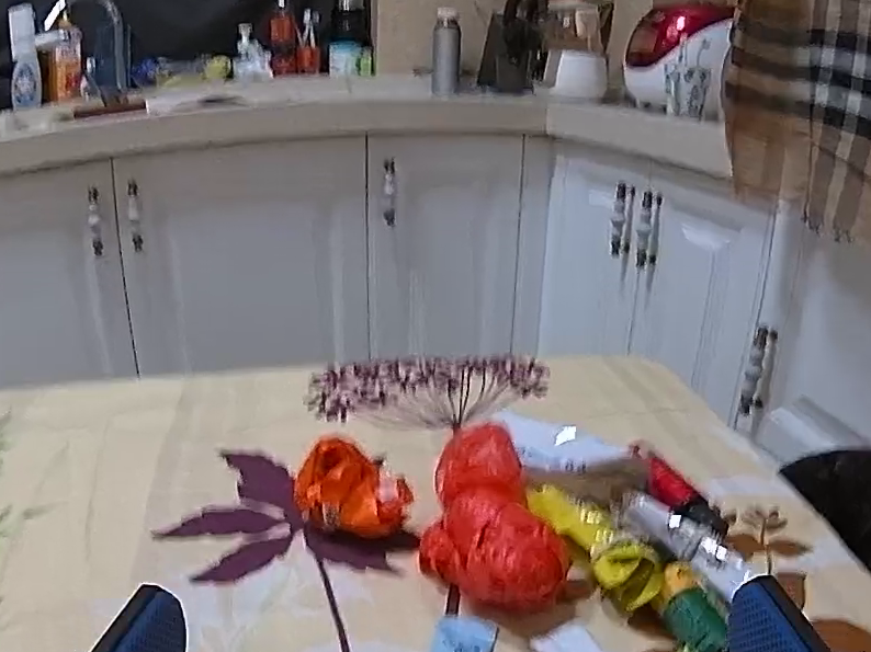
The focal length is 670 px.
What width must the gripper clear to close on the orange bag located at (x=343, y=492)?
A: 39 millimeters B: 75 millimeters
A
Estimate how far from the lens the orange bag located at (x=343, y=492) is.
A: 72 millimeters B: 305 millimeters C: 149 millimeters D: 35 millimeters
B
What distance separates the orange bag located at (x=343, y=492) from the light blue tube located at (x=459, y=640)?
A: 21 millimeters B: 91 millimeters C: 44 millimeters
B
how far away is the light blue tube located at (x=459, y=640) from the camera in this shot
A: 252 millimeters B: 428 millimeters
A
